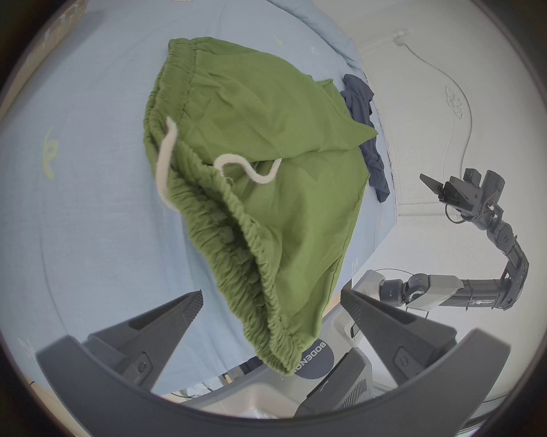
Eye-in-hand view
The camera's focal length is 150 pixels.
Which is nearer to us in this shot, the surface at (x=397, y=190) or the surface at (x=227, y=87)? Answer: surface at (x=227, y=87)
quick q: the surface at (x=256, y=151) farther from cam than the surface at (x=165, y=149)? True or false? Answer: True
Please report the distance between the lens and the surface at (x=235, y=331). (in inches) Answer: 5.5
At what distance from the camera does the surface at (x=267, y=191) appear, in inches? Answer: 6.0
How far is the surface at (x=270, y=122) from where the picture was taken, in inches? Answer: 5.0
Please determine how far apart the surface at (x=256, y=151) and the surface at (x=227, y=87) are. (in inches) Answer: 2.9
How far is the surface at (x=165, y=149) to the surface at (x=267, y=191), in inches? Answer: 4.0
